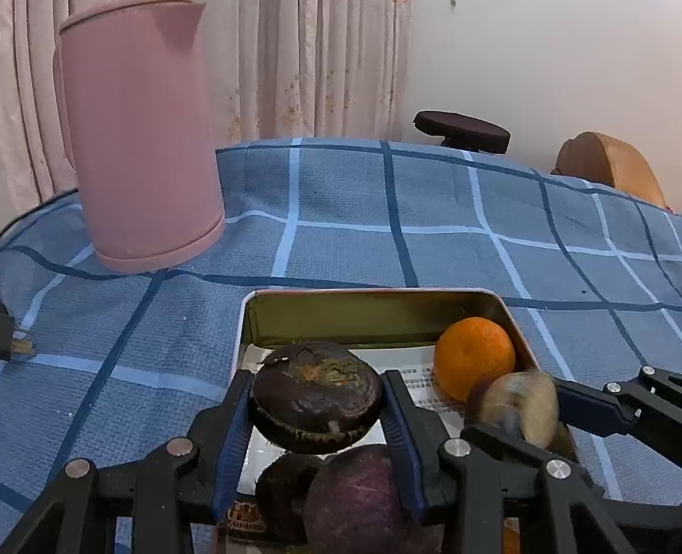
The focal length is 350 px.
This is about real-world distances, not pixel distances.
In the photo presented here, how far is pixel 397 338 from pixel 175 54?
0.255m

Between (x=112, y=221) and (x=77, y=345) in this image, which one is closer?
(x=77, y=345)

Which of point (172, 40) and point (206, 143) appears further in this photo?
point (206, 143)

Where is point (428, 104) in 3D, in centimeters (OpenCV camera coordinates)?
(66.5, -127.9, 235.0)

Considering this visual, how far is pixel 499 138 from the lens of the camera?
6.085 ft

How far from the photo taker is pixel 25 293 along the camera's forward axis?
0.688ft

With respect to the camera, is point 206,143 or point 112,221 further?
point 206,143

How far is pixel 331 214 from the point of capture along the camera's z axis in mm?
361

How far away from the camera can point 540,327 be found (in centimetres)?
24.5

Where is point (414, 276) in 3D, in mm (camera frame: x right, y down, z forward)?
(61, 0, 286)

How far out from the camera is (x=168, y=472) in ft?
0.202

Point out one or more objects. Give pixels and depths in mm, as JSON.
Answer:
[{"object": "orange", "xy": [475, 357], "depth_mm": 170}, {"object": "tin", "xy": [369, 304], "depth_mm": 201}, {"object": "dark round fruit", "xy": [315, 403], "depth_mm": 96}, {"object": "purple fruit", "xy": [363, 511], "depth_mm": 83}]

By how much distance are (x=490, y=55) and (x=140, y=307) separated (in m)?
2.665

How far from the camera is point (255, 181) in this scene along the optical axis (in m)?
0.370

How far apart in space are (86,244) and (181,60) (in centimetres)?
20.5

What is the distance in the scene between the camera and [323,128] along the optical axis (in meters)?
1.604

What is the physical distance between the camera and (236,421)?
88mm

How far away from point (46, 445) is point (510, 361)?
260 mm
